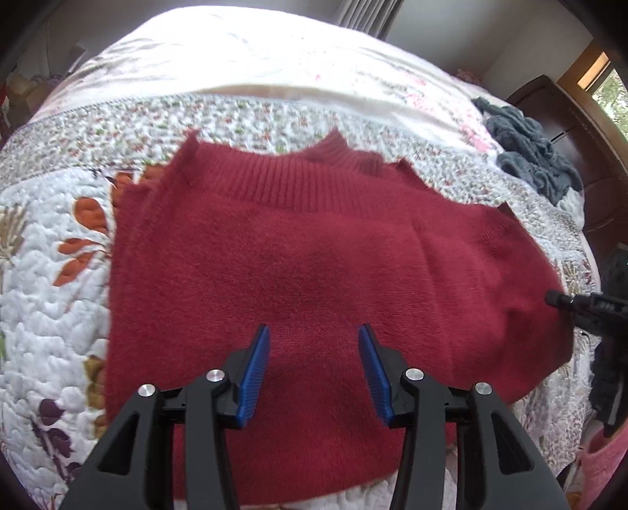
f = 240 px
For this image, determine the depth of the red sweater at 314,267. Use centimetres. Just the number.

17.3

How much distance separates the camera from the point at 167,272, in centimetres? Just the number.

14.2

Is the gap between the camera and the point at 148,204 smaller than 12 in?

Yes.

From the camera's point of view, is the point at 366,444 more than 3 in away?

Yes.

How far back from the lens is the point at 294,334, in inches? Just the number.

5.8

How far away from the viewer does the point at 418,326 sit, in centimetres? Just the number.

17.6

